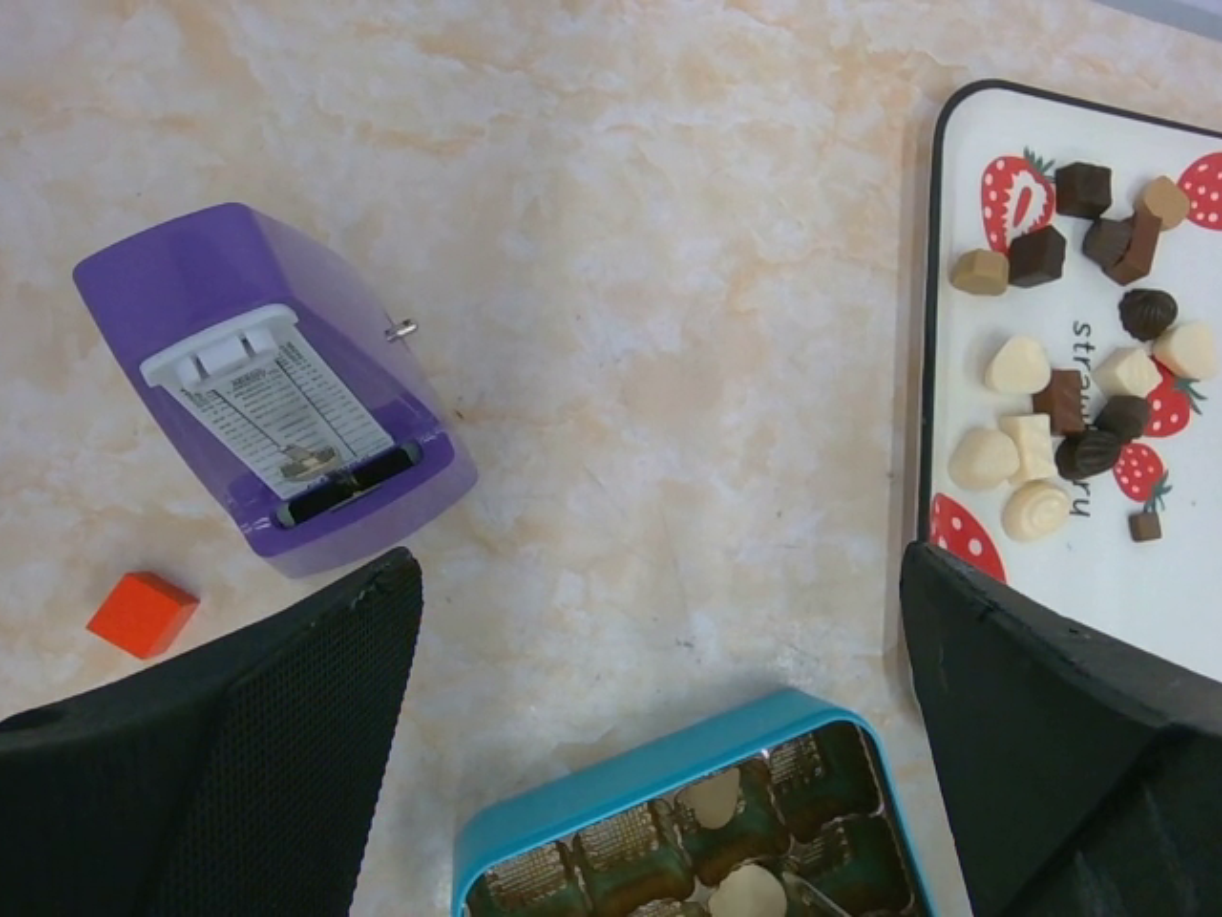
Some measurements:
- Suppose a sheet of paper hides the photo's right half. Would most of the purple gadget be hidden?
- no
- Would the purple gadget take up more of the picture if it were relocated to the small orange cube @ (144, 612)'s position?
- no
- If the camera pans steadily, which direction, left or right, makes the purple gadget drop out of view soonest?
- right
